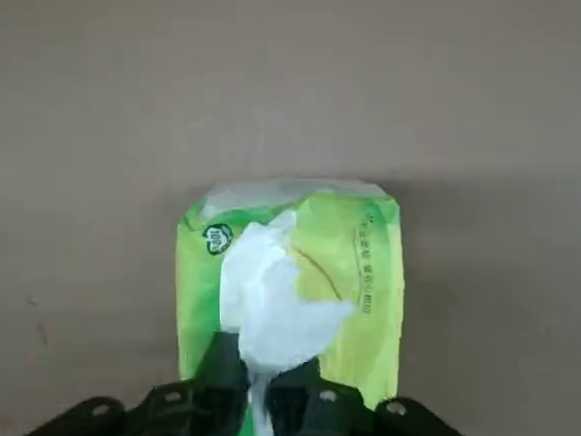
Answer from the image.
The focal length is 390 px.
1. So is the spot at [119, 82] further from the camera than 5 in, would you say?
yes
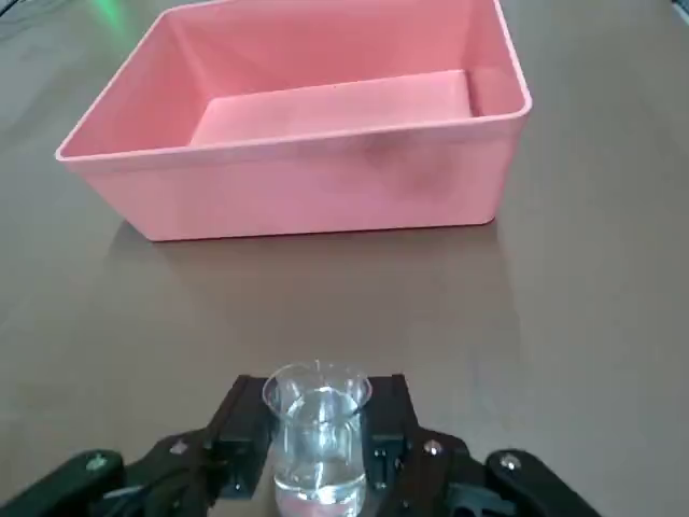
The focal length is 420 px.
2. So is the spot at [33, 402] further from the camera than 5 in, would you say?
yes
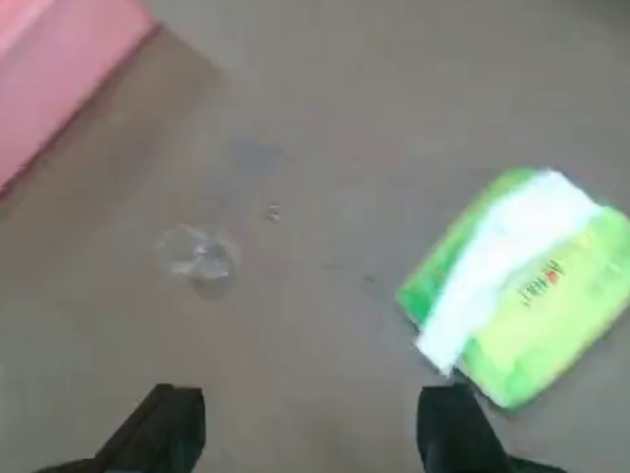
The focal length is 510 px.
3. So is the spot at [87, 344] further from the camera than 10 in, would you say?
yes
